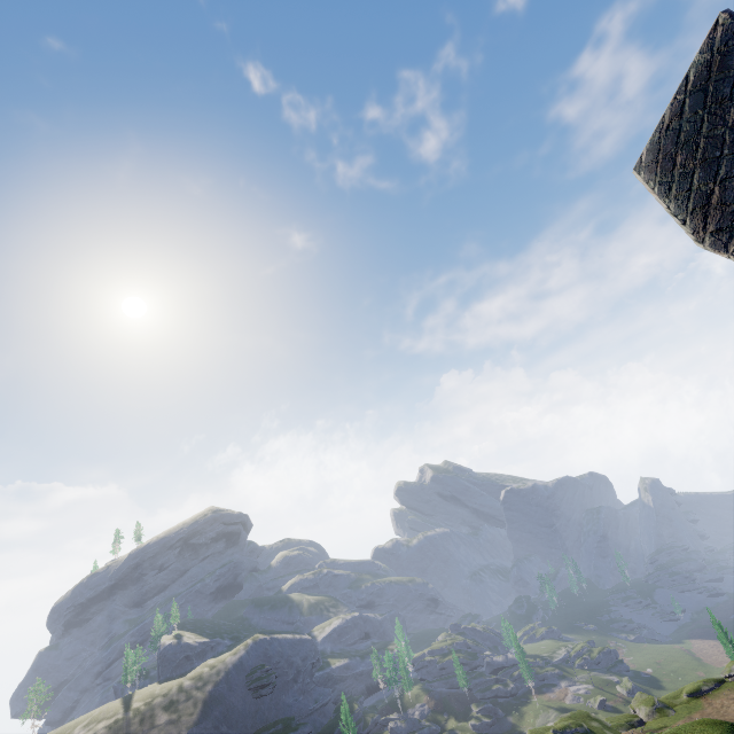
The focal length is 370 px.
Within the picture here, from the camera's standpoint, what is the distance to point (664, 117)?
3707 mm

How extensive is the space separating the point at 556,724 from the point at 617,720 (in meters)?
8.49

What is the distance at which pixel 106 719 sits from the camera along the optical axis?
7581 cm

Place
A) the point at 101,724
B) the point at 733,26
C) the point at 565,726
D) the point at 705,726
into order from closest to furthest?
the point at 733,26, the point at 705,726, the point at 565,726, the point at 101,724

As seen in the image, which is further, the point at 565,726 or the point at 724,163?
the point at 565,726

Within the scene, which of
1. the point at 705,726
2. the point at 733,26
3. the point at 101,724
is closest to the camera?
the point at 733,26

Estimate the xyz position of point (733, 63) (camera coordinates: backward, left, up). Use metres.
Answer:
(-3.23, -3.23, 2.67)

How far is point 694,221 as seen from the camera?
11.6 feet

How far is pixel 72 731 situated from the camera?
7631 centimetres

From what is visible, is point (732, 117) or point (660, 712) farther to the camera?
point (660, 712)

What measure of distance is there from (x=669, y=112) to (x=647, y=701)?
72.9 metres

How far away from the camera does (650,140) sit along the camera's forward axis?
3.83 m

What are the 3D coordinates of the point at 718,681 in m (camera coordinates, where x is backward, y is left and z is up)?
(-49.47, -47.38, -42.43)

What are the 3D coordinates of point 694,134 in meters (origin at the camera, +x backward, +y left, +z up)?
(-3.50, -3.12, 2.22)

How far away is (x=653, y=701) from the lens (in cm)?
4791

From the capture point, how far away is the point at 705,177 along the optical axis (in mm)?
3447

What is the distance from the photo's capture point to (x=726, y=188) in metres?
3.32

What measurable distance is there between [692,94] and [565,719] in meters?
67.1

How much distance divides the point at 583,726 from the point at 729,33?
6613cm

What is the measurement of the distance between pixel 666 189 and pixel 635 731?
66789mm

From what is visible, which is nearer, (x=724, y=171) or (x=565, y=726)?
(x=724, y=171)

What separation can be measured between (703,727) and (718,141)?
128 ft

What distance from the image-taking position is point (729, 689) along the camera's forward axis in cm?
4766
